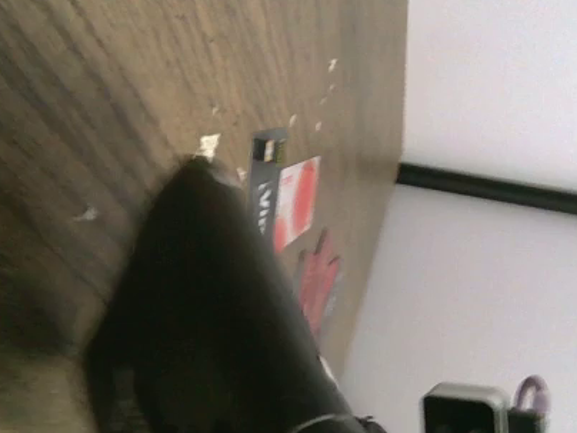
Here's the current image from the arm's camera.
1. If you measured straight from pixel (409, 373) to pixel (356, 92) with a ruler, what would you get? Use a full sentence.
A straight line from pixel (409, 373) to pixel (356, 92) would be 0.491 m long.
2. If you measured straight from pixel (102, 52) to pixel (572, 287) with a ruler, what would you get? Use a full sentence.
A straight line from pixel (102, 52) to pixel (572, 287) would be 0.872 m long.
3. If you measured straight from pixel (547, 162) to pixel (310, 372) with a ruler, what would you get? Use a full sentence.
A straight line from pixel (547, 162) to pixel (310, 372) would be 0.878 m long.
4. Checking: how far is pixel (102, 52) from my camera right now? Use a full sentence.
The range from the camera to pixel (102, 52) is 0.154 m.
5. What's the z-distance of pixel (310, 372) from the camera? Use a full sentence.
Pixel (310, 372) has a depth from the camera of 0.089 m.
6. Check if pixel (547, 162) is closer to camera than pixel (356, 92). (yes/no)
No.
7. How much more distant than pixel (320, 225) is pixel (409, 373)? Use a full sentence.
Pixel (409, 373) is more remote from the camera than pixel (320, 225) by 0.365 m.
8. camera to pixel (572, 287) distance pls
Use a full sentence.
The z-distance from the camera to pixel (572, 287) is 0.862 m.
